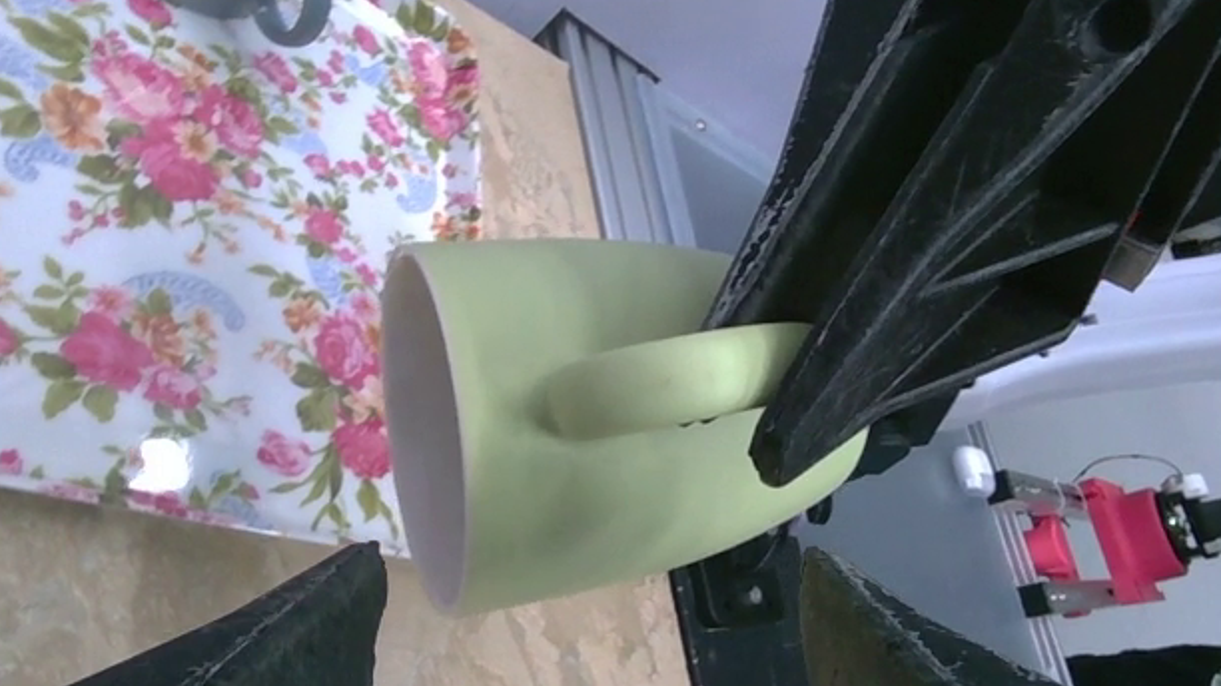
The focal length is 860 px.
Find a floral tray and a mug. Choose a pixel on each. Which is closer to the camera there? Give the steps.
Floral tray: pixel (128, 188), depth ≈ 29.0 cm
Mug: pixel (573, 405), depth ≈ 13.8 cm
Compare the depths: 13.8 < 29.0
Closer to the camera: mug
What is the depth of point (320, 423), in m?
0.314
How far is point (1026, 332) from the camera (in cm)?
16.1
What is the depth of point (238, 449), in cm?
28.6
